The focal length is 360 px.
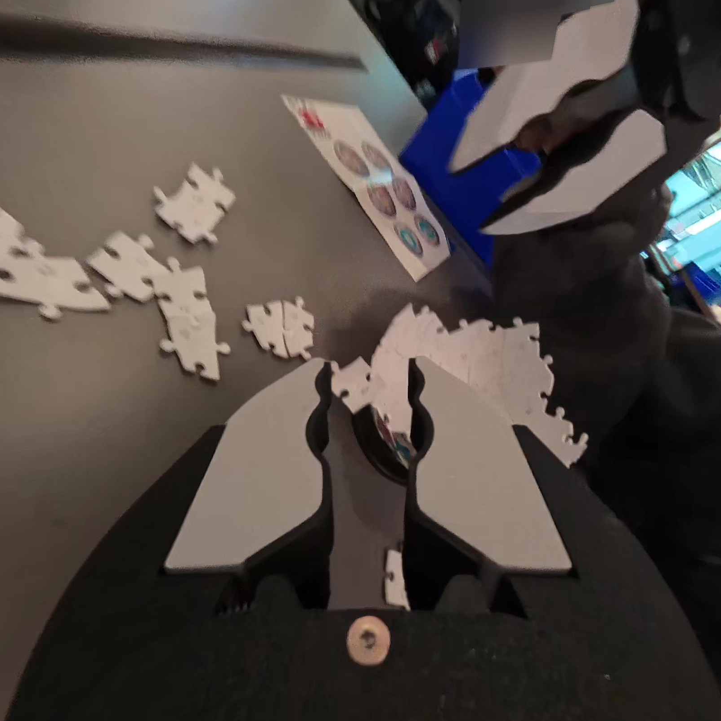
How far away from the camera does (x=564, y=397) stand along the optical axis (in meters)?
0.350

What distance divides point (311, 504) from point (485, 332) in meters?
0.224

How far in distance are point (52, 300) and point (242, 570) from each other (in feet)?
0.537

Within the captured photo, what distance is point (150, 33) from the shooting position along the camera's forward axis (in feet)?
0.939

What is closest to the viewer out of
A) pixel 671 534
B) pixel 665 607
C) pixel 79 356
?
pixel 665 607

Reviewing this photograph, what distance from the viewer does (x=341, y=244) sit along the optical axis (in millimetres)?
323

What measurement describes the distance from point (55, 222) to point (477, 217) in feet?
1.488

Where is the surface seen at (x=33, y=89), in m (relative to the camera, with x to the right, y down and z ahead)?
(-0.168, -0.139, 0.207)

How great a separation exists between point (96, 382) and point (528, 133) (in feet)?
0.870

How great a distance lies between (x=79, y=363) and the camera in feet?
0.525

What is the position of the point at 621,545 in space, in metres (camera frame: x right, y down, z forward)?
(0.047, 0.033, 0.061)

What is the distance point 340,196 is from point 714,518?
0.451 metres

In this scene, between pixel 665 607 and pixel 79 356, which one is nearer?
pixel 665 607

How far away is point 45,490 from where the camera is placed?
0.438ft

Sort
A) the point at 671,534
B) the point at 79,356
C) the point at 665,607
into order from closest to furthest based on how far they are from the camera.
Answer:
the point at 665,607 → the point at 79,356 → the point at 671,534

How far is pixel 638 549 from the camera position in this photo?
60 mm

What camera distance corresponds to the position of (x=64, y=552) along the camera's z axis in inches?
5.06

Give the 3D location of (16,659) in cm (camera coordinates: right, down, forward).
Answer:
(-10.7, 9.4, 11.0)

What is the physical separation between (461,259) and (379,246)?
0.170m

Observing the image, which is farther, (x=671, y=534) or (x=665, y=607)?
(x=671, y=534)

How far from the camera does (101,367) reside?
164mm

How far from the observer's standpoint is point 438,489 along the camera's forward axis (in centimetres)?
7.3
